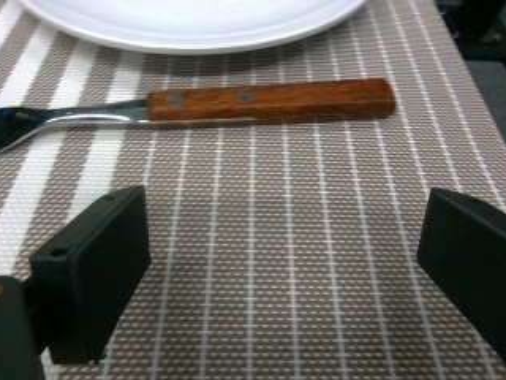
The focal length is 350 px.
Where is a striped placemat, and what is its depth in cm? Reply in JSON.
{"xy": [288, 292], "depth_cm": 10.3}
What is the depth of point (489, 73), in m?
1.086
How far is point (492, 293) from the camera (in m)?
0.070
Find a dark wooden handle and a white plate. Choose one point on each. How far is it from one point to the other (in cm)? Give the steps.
Dark wooden handle: at (354, 98), depth: about 13.6 cm
White plate: at (271, 26), depth: about 15.4 cm
Gap across the image: about 4.9 cm
Depth gap = 15.4 - 13.6 = 1.8 cm
Distance = sqrt(gap across the image^2 + depth gap^2) = sqrt(4.9^2 + 1.8^2) = 5.2 cm
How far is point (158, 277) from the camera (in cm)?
10.4
